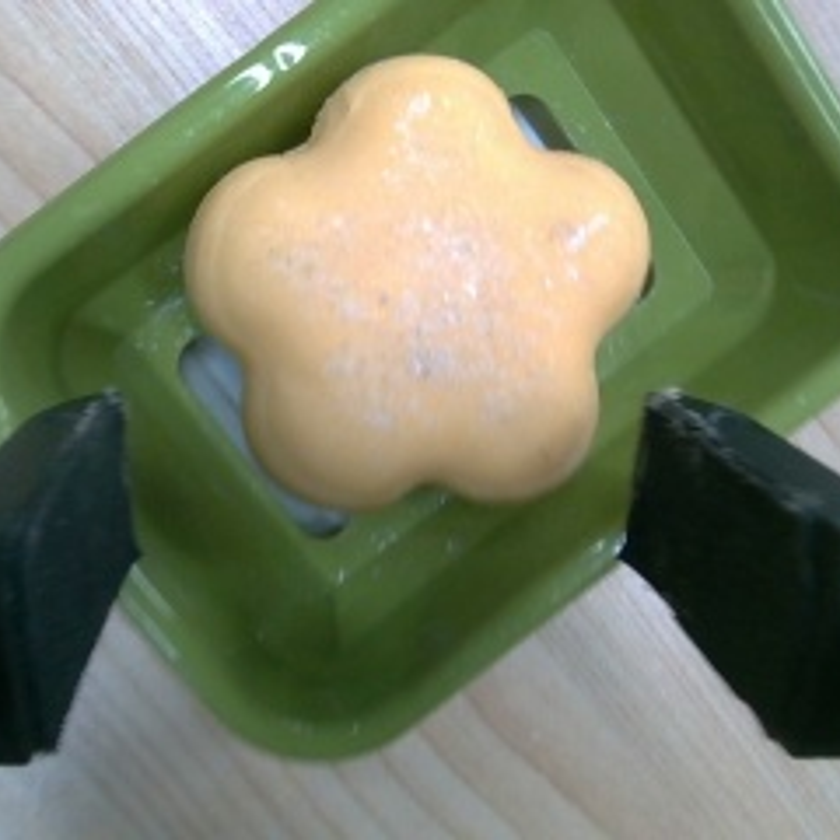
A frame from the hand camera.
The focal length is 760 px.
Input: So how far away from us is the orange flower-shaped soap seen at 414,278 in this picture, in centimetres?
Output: 8cm
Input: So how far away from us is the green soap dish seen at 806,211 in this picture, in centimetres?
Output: 11cm
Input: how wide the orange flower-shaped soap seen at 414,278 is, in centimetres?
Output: 5cm
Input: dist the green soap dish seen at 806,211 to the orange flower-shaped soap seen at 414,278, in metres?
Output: 0.07m
